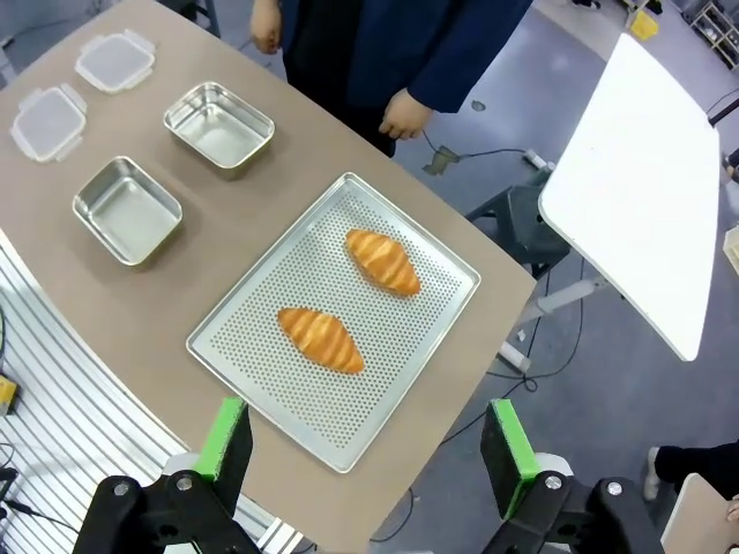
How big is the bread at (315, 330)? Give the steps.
True size ≈ 12.6 cm
Opposite edges: (296, 308), (352, 373)
Size in pixels = sqrt((352 - 296)^2 + (373 - 308)^2) = 86 px
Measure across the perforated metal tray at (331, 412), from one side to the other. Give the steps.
True size ≈ 31.1 cm
Opposite edges: (262, 257), (415, 379)
Size in pixels = sqrt((415 - 262)^2 + (379 - 257)^2) = 196 px
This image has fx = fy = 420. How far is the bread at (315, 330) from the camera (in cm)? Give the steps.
Distance = focal length * true size / size in pixels = 420 * 12.6 / 86 = 61.5 cm
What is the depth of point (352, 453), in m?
0.593
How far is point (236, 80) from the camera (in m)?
0.743
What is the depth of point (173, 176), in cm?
65.8
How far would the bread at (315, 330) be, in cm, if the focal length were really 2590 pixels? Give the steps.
Distance = focal length * true size / size in pixels = 2590 * 12.6 / 86 = 379.5 cm
